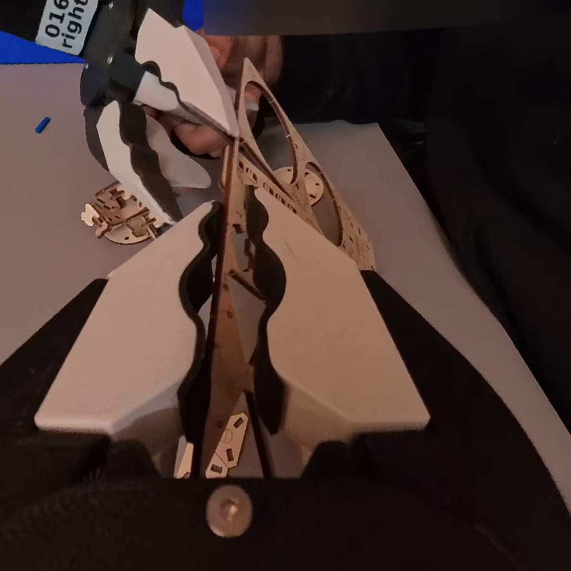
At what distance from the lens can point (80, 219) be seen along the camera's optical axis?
31.5 centimetres

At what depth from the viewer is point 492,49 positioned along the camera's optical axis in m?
0.27

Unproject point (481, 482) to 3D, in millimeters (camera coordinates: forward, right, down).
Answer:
(65, 27, 27)

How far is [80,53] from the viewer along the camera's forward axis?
229mm

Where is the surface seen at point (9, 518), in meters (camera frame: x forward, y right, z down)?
(0.050, -0.036, 0.029)

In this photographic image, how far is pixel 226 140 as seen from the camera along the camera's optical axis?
15.0 centimetres

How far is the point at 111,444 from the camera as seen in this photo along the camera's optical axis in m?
0.06

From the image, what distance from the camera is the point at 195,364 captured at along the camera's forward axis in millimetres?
74

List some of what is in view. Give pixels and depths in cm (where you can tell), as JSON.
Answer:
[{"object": "small wooden assembly", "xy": [121, 213]}, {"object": "thin laser-cut wooden sheet", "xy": [226, 331], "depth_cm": 11.9}]

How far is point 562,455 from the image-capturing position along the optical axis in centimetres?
26.0

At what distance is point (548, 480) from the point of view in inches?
2.63
